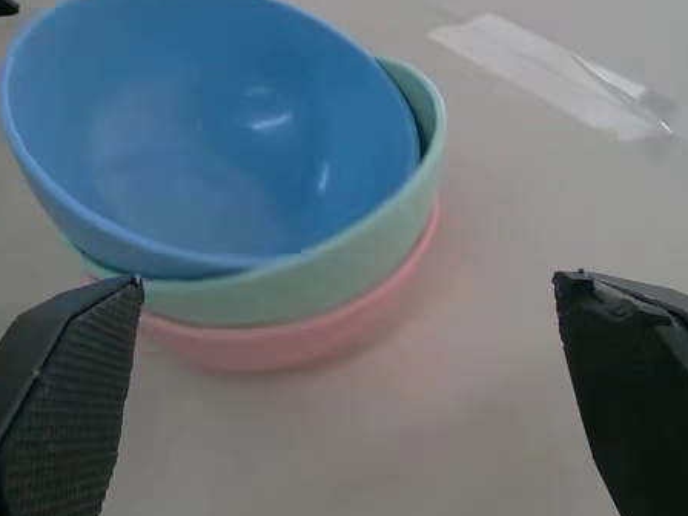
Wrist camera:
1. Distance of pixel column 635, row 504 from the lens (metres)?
0.081 metres
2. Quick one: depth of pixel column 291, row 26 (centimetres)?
24.2 centimetres
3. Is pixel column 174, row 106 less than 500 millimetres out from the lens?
yes
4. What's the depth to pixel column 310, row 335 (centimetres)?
20.5 centimetres
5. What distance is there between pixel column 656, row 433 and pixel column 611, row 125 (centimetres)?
30.3 centimetres
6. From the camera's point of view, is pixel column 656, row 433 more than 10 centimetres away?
no
